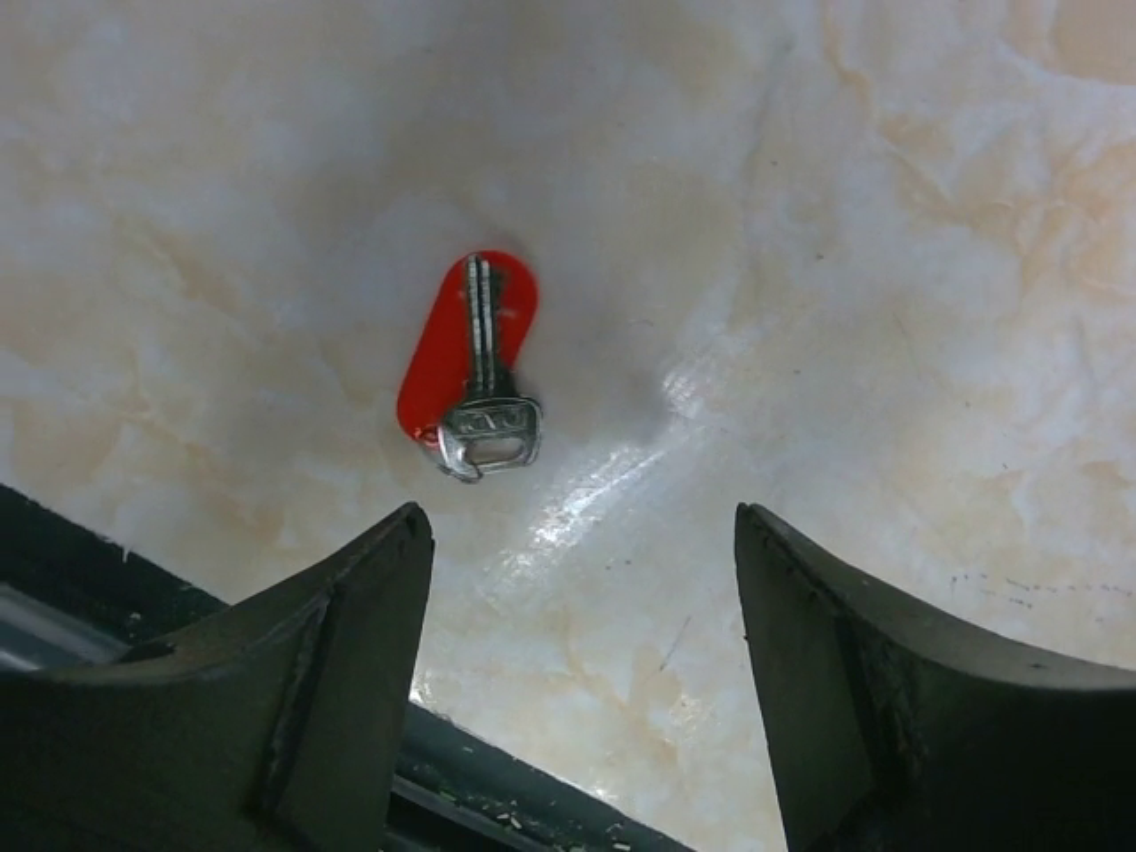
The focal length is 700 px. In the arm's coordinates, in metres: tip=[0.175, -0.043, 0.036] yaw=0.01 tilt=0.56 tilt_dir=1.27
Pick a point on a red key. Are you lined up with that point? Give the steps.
Red key: at (439, 371)
Spot straight below the gripper: (562, 468)
Offset right in the image ≈ -0.028 m
Offset up in the image ≈ 0.027 m
Image right, in the arm's axes = (cos(yaw), sin(yaw)) = (cos(0.01), sin(0.01)) = (1.000, 0.010)
Image up, in the arm's axes = (-sin(yaw), cos(yaw)) = (-0.010, 1.000)
Move = offset right · image right + offset up · image up = -0.028 · (1.000, 0.010) + 0.027 · (-0.010, 1.000) = (-0.028, 0.027) m
Goal = tip + move = (0.175, -0.043) + (-0.028, 0.027) = (0.147, -0.016) m
Distance to move = √((-0.028)² + 0.027²) = 0.039 m
Lined up (within 0.02 m)? 0.039 ≥ 0.02, so no
